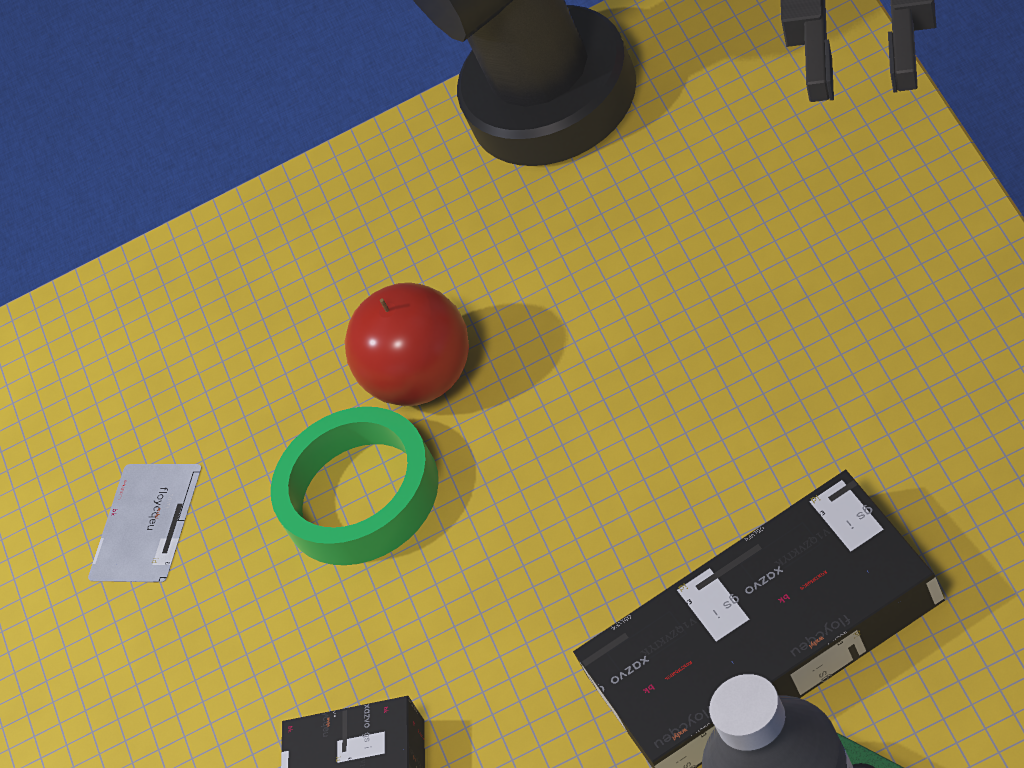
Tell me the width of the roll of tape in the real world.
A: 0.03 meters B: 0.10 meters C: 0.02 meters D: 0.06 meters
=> B
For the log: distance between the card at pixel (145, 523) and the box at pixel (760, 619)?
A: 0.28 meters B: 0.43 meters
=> B
